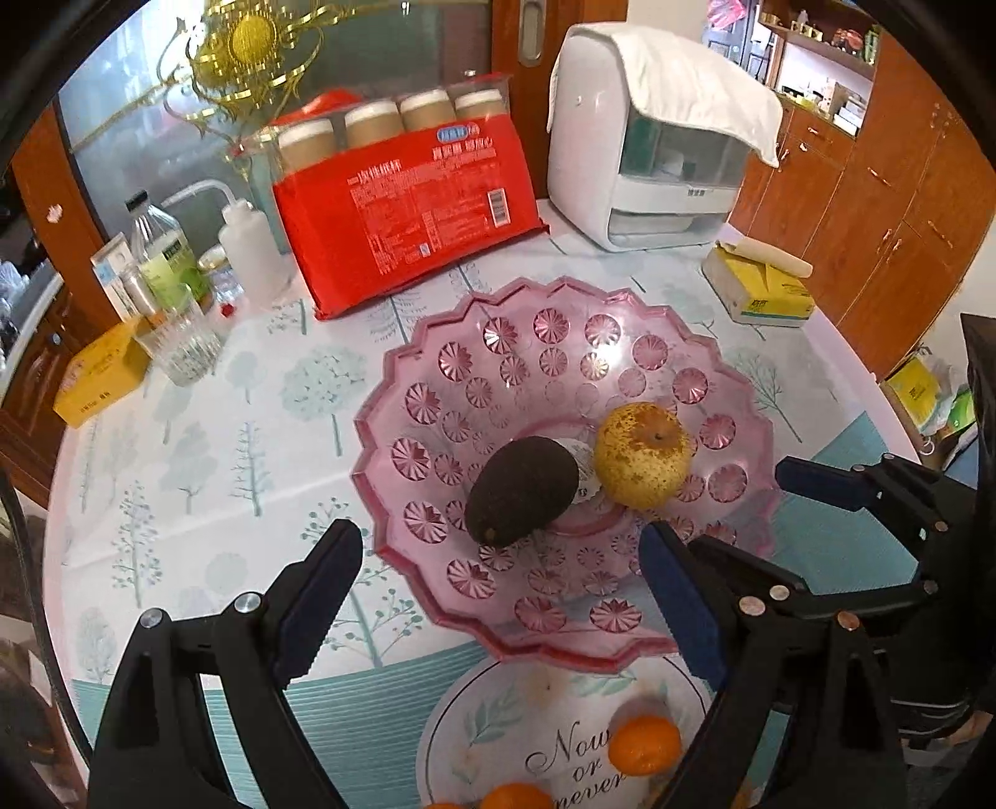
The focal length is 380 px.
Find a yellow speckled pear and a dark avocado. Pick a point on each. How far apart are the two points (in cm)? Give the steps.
Yellow speckled pear: pixel (645, 453), depth ≈ 22.0 cm
Dark avocado: pixel (527, 484), depth ≈ 21.9 cm
Difference in the image plane ≈ 7.5 cm
Depth difference = 22.0 - 21.9 = 0.1 cm
Total distance = sqrt(difference in the image plane^2 + depth difference^2) = sqrt(7.5^2 + 0.1^2) = 7.5 cm
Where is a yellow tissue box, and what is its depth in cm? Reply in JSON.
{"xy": [755, 293], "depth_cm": 34.6}
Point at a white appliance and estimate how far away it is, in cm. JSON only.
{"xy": [634, 181], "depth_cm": 33.6}
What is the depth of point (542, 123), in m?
0.422
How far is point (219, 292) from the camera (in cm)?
38.2
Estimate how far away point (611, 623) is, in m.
0.177
